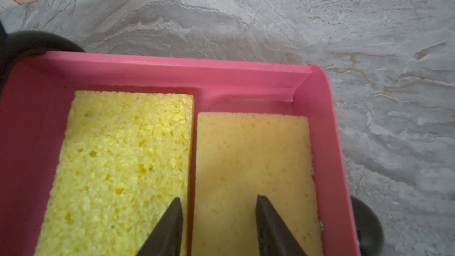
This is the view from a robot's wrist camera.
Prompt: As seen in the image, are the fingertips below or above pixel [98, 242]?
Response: Above.

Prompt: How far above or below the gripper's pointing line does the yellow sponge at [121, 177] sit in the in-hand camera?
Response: 0.007 meters up.

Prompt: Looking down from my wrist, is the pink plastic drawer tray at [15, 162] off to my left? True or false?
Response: True.

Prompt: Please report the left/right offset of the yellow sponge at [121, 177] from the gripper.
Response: 0.058 meters left.

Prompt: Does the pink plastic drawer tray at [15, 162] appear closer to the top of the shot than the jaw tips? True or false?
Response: True.

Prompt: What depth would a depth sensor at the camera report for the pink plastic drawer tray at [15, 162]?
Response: ~0.101 meters.

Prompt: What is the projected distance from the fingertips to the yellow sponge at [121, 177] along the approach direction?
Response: ~0.012 meters.

